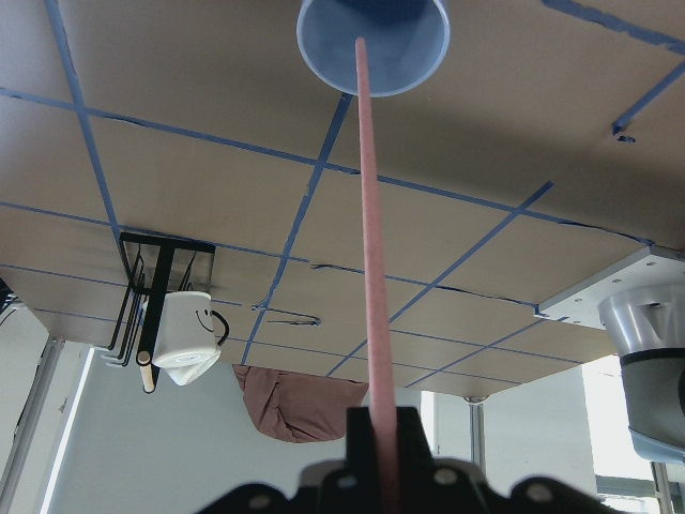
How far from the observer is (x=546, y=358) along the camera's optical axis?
3.615 ft

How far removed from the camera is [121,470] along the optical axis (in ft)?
6.904

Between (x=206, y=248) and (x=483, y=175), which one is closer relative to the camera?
(x=483, y=175)

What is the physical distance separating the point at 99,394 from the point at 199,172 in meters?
1.999

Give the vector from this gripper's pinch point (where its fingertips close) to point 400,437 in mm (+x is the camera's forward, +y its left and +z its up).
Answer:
(-23, -4, 9)

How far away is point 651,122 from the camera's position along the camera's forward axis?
437mm

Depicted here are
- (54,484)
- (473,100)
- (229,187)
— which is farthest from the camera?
(54,484)

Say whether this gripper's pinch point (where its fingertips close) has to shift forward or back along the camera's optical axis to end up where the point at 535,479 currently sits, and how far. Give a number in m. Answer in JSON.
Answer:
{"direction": "back", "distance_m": 0.050}

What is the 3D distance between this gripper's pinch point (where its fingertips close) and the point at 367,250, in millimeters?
67

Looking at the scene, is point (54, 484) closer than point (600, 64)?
No

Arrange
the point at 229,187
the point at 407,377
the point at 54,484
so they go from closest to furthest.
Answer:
the point at 229,187 → the point at 407,377 → the point at 54,484

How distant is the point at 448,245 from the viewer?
668 millimetres

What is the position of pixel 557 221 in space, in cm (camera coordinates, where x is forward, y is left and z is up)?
(59.2, -24.9, 3.9)

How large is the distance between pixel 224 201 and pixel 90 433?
6.469 ft

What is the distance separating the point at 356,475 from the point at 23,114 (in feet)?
1.732

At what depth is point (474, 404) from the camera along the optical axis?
1.531m

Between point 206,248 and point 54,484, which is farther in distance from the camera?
point 54,484

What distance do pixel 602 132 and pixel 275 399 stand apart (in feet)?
6.879

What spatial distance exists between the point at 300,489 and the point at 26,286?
1007 mm

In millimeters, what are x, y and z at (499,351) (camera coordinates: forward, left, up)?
(1088, -331, -215)

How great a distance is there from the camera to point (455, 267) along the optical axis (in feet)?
2.379

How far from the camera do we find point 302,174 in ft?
1.788

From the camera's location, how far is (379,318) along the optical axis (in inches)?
6.66

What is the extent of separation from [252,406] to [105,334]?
1.238 meters

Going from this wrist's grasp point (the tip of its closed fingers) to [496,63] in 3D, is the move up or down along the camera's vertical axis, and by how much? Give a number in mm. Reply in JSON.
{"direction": "up", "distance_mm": 211}

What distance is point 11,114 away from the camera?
19.18 inches

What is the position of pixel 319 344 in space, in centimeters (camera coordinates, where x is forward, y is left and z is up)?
(113.1, 6.7, -20.7)
